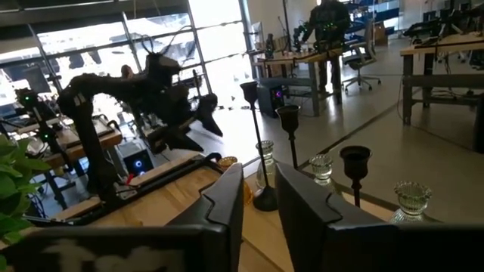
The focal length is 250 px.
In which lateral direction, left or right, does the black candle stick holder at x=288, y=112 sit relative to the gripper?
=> right
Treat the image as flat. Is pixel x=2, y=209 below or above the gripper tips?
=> below
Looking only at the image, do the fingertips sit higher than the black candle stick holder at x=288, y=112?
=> no
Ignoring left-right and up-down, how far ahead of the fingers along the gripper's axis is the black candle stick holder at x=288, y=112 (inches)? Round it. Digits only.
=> 9
